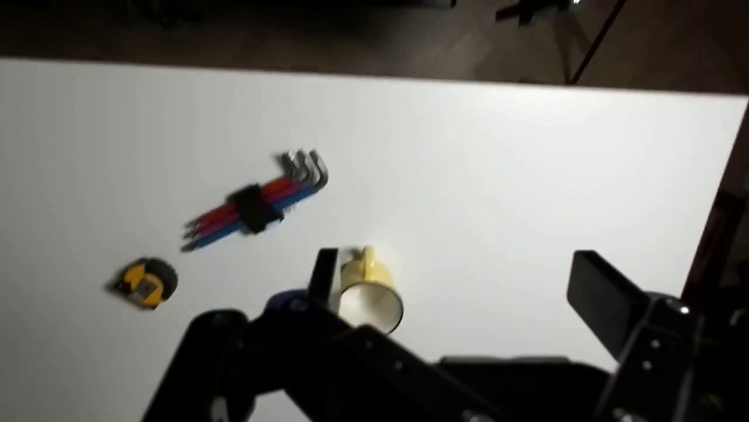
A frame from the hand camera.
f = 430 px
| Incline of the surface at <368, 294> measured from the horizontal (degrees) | 4° |
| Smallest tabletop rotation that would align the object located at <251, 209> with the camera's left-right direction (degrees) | 35° |
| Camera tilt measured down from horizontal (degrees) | 69° |
